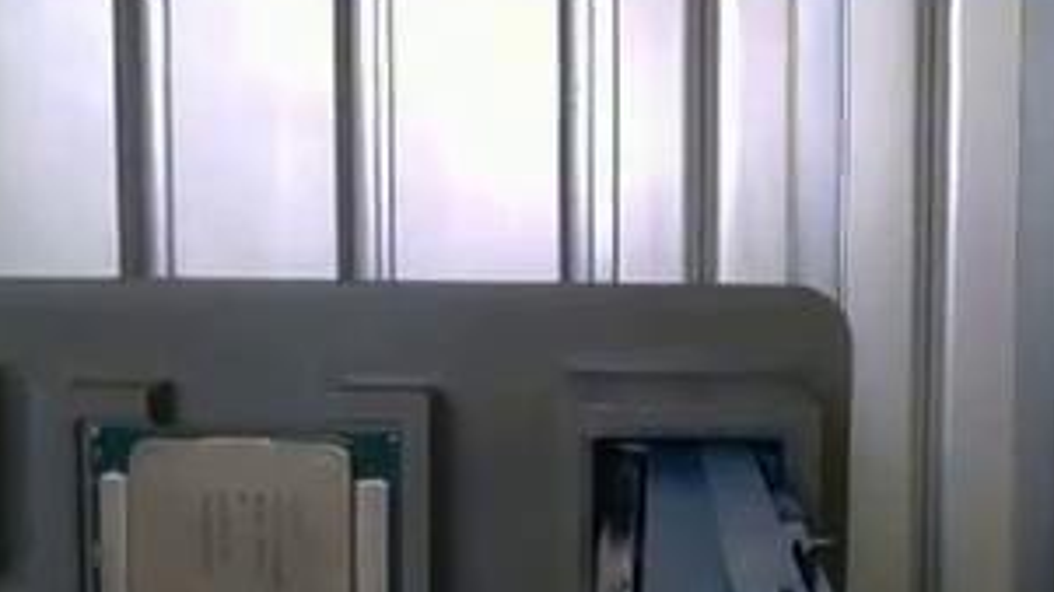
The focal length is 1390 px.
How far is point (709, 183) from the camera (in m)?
0.24
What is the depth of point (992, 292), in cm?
24.2
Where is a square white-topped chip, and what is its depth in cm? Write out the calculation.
Position in the image: (243, 523)
Edge pixels: (127, 563), (351, 563)
Span in the image = 351 − 127 = 224 px
True span ≈ 3.6 cm
Depth = focal length × true span / span in the image = 1390 × 3.6 / 224 = 22.3 cm
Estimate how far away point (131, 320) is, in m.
0.24
